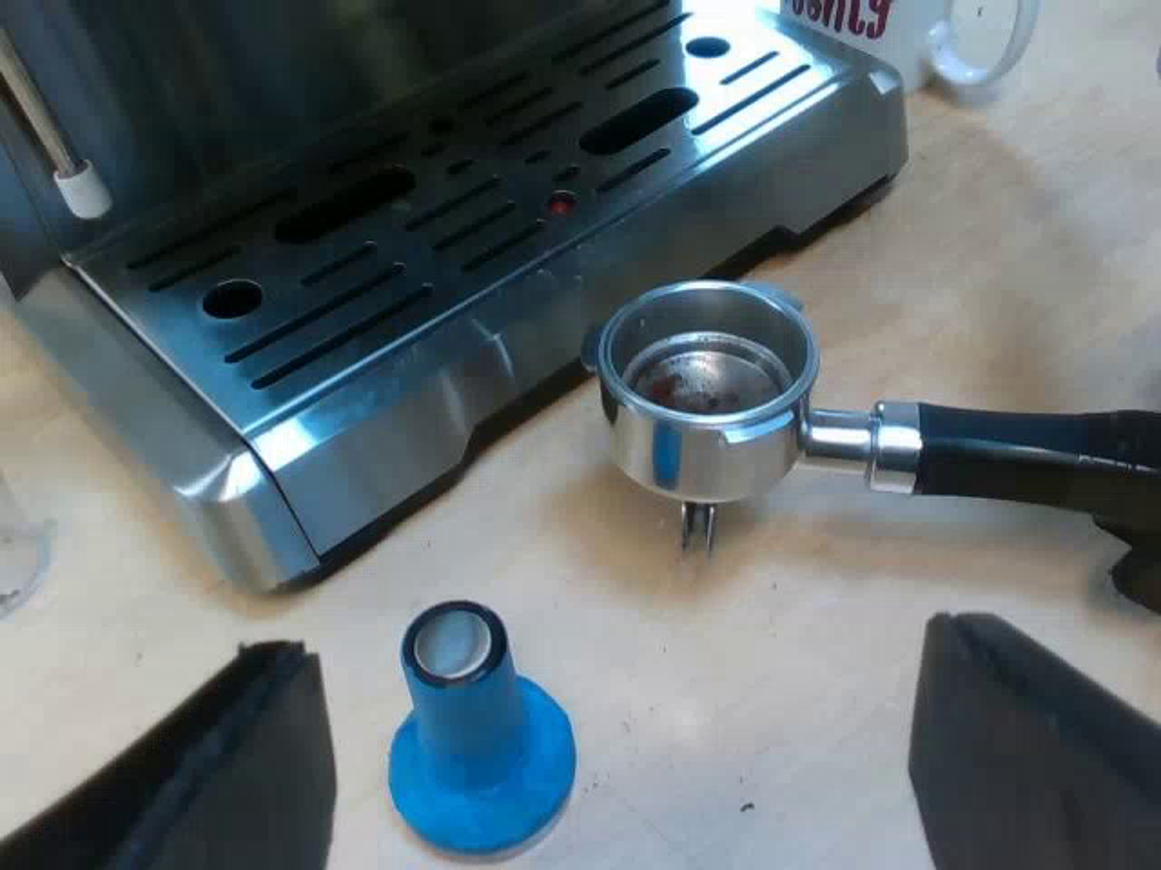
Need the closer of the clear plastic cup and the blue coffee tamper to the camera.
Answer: the blue coffee tamper
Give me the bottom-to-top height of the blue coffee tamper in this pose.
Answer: around 70mm
